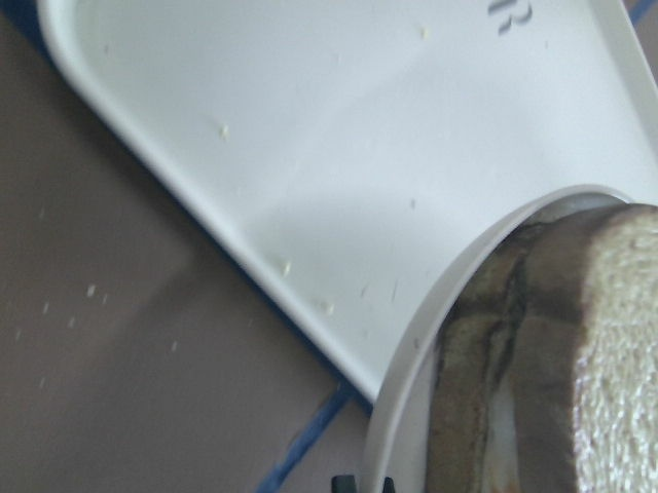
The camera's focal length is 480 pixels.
Give me the depth of the surface at (610, 276).
Answer:
13.6 centimeters
Range to the surface at (436, 160)?
Answer:
24.7 centimeters
i need the depth for the surface at (410, 355)
Answer:
14.8 centimeters
Would you say the surface at (241, 131) sits under 14 centimeters away from the camera? Yes or no?
Answer:
No
Of the surface at (281, 122) and the surface at (470, 98), which one is farther from the camera?
Answer:
The surface at (470, 98)
If I drew a straight line from the surface at (281, 122) to the surface at (241, 131), how long would it be?
Answer:
1.9 centimeters
What is the distance between the surface at (436, 160) and the surface at (410, 355), measured point to point?
Answer:
13.0 centimeters
